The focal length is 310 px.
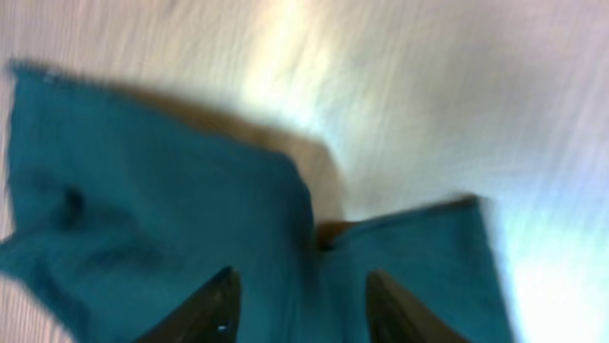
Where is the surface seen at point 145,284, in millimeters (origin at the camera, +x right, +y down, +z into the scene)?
(-106, 77, 207)

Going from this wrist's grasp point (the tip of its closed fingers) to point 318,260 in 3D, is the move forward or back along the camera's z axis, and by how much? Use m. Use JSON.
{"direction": "forward", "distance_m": 0.085}

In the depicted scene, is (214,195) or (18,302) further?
(18,302)

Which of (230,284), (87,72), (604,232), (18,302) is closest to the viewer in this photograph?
(230,284)

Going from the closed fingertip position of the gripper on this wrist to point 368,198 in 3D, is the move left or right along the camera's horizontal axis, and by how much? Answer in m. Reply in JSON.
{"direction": "right", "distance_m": 0.038}

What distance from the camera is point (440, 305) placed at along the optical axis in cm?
17.3

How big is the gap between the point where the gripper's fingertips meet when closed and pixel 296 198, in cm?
8.4

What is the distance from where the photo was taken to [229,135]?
0.187 metres

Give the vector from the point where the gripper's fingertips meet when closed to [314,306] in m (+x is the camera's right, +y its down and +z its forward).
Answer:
(0.008, 0.047, 0.089)

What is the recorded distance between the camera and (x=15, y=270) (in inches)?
8.95

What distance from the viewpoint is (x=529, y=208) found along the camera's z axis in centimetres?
16.0

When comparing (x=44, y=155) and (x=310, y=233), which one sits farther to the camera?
(x=44, y=155)

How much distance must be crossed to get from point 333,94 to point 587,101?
0.125 metres

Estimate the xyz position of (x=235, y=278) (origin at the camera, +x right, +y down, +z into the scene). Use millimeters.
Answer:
(-19, 31, 89)

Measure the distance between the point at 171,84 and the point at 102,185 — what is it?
8.0 cm

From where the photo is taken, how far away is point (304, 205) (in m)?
0.177

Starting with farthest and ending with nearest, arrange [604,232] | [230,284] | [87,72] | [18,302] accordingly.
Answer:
[18,302] > [87,72] > [604,232] > [230,284]

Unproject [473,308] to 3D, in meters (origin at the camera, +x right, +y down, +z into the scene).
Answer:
(0.095, 0.076, 0.169)

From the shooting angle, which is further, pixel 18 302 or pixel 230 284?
pixel 18 302

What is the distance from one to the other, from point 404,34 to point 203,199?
14.6cm

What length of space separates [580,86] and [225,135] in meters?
0.188

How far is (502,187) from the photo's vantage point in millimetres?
162

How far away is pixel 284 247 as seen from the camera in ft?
0.595

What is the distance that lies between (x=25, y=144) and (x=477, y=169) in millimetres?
289

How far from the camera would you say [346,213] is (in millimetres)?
180

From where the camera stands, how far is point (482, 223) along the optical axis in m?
0.165

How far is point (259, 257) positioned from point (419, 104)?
0.126 meters
